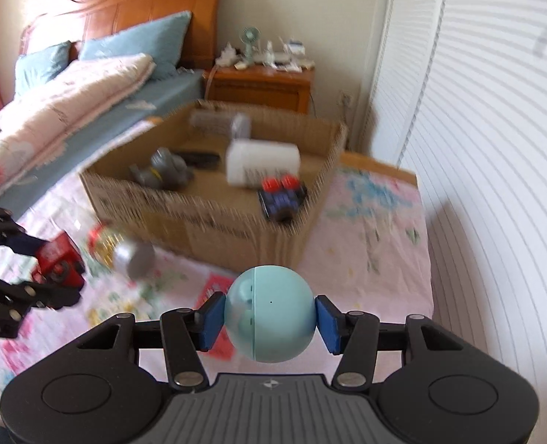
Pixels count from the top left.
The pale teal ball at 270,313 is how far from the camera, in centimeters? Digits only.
11.8
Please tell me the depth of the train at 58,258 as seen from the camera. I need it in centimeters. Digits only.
16.0
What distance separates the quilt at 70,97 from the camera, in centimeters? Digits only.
67.0
